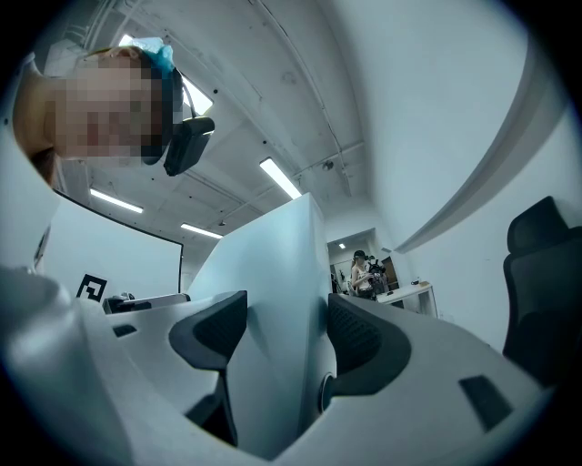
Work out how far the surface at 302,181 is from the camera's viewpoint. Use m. 2.758 meters.
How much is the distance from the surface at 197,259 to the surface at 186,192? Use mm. 4512 millimeters.
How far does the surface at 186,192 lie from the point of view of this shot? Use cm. 293.1 centimeters.
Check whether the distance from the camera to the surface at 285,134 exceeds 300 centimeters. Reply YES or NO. NO.
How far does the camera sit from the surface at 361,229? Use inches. 118.9 inches.
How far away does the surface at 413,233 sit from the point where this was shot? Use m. 1.349 meters.
